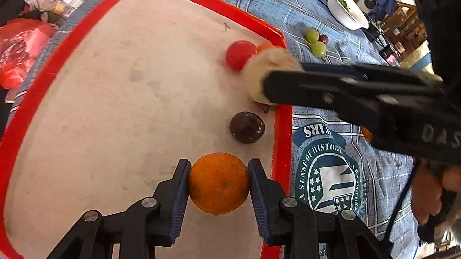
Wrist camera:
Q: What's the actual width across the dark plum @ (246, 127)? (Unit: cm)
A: Around 2.8cm across.
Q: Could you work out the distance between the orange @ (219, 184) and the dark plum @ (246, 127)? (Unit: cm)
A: That's roughly 7.0cm.
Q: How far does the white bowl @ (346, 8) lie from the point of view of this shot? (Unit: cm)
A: 40.2cm from the camera.
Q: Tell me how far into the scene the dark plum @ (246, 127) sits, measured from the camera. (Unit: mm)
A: Roughly 159mm from the viewpoint.
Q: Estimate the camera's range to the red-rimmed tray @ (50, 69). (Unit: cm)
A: That's 11.0cm.
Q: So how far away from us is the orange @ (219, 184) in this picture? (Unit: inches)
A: Roughly 3.8in.
